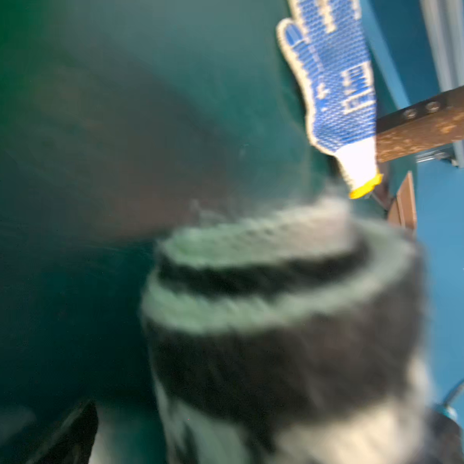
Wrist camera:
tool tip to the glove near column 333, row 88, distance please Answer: about 0.234m
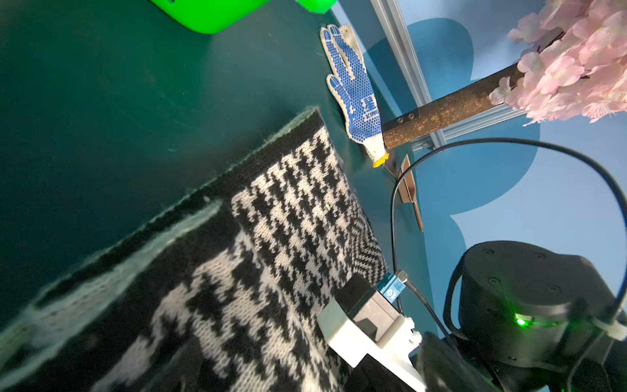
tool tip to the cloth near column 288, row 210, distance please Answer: about 0.100m
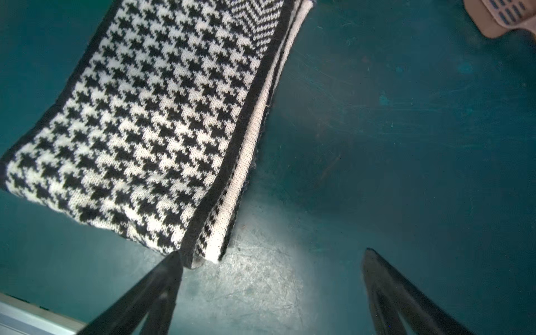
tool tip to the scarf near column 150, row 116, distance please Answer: about 0.211m
